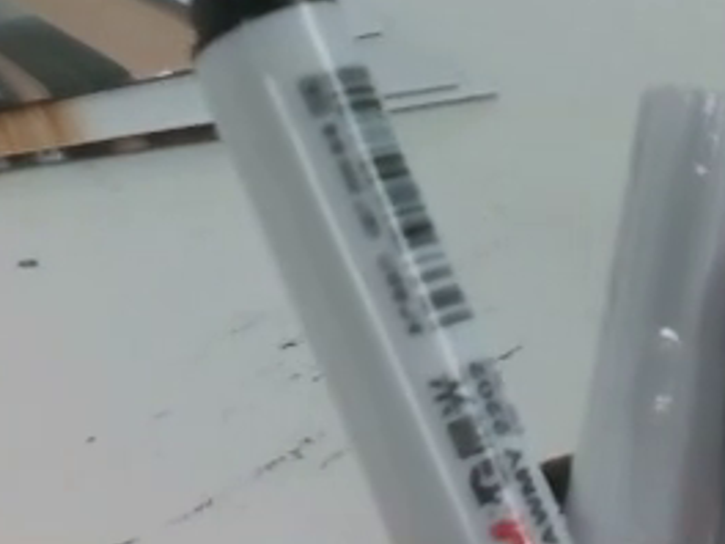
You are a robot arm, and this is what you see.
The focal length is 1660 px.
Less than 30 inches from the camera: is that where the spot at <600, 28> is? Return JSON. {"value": true}
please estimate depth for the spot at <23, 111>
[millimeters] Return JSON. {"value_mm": 468}
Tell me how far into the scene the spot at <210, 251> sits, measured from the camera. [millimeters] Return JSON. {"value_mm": 415}
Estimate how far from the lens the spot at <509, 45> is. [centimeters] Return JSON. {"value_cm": 53.1}
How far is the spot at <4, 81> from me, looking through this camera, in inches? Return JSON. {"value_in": 19.1}
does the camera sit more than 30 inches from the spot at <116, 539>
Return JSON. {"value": false}
